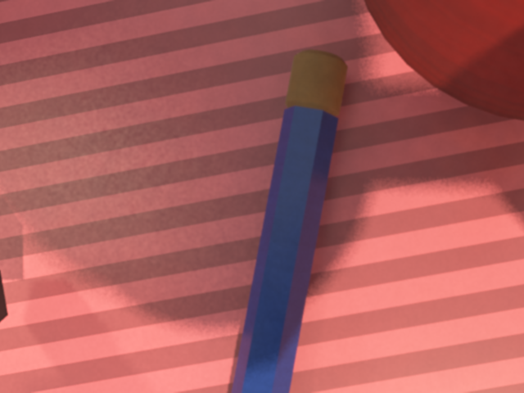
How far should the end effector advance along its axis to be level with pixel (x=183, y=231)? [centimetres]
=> 1.2 cm
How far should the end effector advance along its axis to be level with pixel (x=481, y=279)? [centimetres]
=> 0.6 cm
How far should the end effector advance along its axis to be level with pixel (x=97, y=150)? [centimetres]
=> 1.9 cm
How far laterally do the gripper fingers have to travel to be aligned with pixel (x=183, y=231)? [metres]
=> 0.021 m left
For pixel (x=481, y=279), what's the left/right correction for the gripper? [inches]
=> 1.5 in right
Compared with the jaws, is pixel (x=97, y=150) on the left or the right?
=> left
